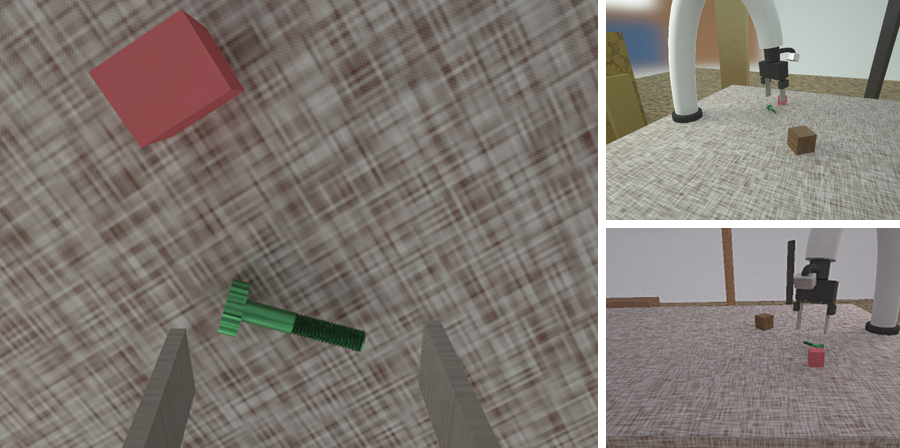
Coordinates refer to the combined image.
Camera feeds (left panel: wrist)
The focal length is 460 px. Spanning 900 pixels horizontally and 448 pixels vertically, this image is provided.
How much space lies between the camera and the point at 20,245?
16.4 cm

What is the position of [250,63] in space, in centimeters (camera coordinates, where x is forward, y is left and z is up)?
(14.8, 1.5, 5.2)

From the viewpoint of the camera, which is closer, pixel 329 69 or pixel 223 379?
pixel 329 69

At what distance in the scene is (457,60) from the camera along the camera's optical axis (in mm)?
149

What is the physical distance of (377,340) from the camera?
176 millimetres

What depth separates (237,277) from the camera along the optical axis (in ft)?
0.552

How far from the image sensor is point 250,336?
17.5 centimetres

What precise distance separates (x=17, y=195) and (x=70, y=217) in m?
0.019

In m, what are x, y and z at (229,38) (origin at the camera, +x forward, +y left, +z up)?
(0.146, 0.022, 0.059)

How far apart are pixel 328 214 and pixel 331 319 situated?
4.1 cm

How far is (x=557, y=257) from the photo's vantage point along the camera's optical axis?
6.60 inches

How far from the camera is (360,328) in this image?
0.572 feet

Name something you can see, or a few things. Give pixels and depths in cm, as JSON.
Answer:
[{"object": "block", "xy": [166, 79], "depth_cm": 11.7}, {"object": "bolt", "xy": [283, 320], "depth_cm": 15.9}]

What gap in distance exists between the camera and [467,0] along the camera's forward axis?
0.144 m

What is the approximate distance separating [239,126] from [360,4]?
5.4cm

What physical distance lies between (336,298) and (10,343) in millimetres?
124

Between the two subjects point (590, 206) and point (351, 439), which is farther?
point (351, 439)
